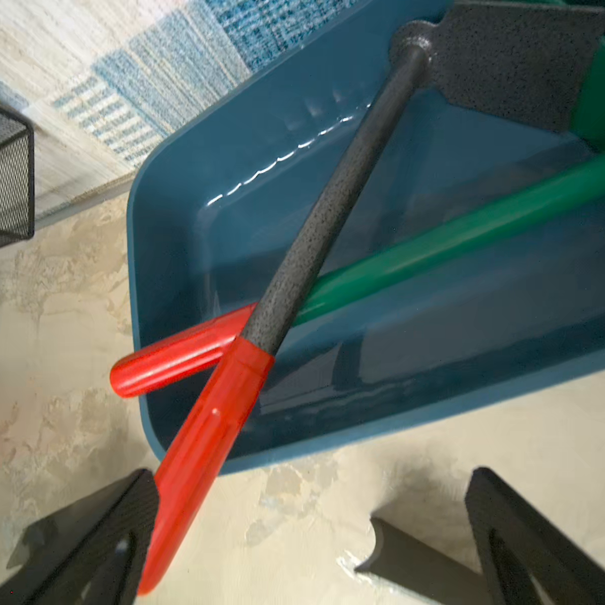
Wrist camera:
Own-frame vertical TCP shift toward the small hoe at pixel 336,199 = up
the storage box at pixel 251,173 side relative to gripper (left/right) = left
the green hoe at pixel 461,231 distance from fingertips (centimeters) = 15.8
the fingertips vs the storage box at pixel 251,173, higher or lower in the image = lower
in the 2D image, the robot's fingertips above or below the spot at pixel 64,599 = above
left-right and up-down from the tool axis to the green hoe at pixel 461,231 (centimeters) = right 8.5; up 3.3
